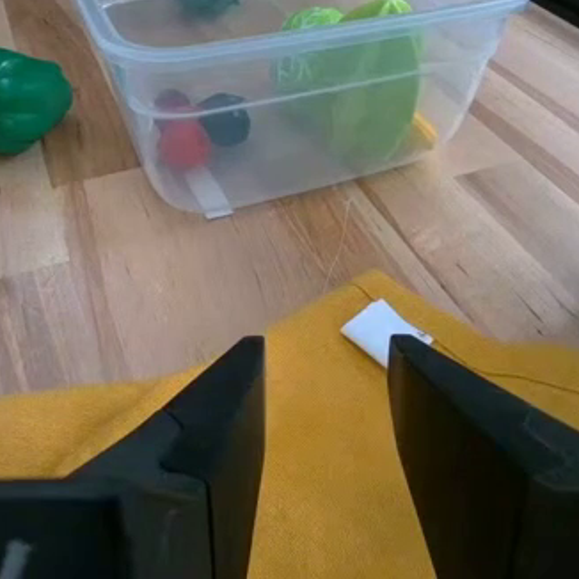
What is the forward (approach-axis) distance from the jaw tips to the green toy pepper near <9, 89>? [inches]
6.7 in
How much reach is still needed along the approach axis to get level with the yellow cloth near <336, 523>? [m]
0.030 m
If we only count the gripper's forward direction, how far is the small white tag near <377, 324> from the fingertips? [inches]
3.1 in
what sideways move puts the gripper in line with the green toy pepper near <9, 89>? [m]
0.128 m left
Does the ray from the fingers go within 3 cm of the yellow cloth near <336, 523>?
nope
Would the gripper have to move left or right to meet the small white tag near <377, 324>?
right
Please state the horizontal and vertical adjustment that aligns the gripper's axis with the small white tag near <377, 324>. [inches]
0.9 in right, then 1.2 in down
